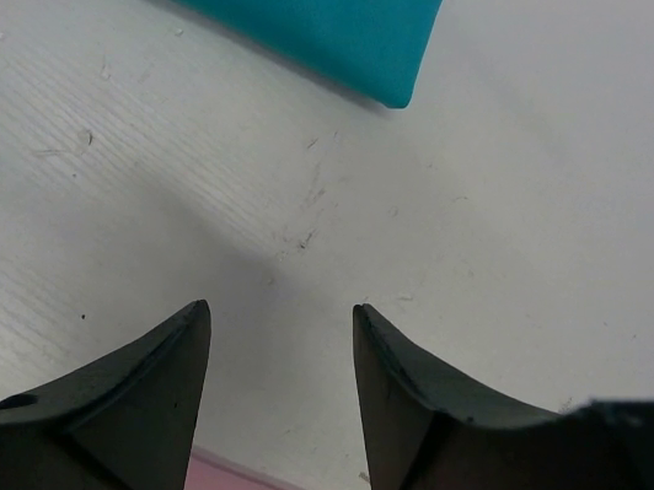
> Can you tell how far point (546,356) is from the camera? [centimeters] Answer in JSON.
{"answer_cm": 27.5}
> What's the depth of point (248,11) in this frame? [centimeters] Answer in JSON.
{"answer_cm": 17.4}
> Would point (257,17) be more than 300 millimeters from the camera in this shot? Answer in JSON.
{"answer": false}
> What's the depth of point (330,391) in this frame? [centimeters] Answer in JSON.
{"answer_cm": 22.7}
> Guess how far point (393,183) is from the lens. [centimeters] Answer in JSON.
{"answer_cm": 22.9}
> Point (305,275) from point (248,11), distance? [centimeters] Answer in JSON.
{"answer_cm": 10.9}
